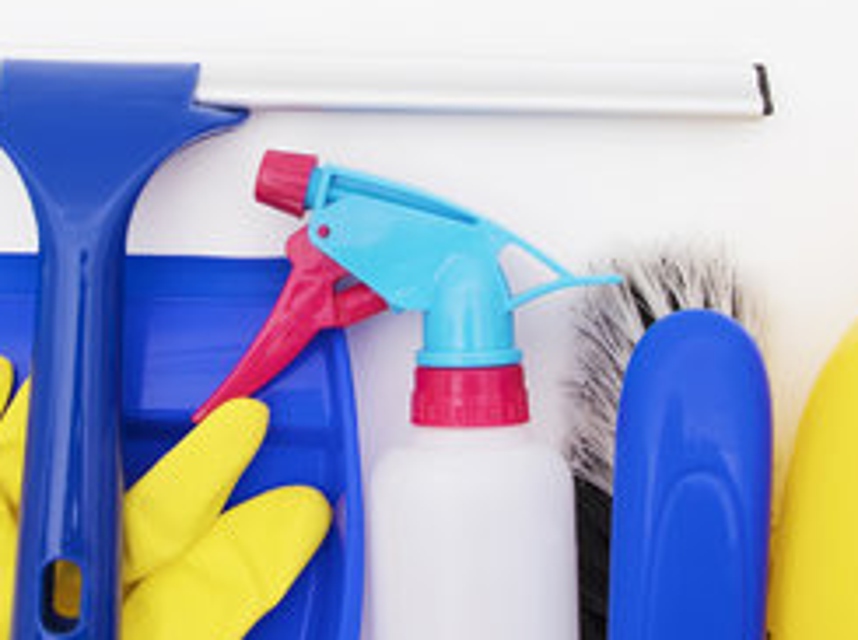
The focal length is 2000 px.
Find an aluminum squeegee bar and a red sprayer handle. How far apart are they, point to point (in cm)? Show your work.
Aluminum squeegee bar: pixel (218, 78), depth ~ 57.7 cm
Red sprayer handle: pixel (295, 320), depth ~ 56.0 cm
Gap across the image ~ 7.1 cm
Depth gap = 57.7 - 56.0 = 1.7 cm
Straight-line distance = sqrt(gap across the image**2 + depth gap**2) = sqrt(7.1**2 + 1.7**2) = 7.3 cm
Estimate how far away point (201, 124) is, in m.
0.567
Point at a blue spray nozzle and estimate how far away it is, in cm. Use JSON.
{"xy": [390, 267], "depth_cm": 55.2}
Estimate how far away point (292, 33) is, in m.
0.595
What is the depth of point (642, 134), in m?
0.594
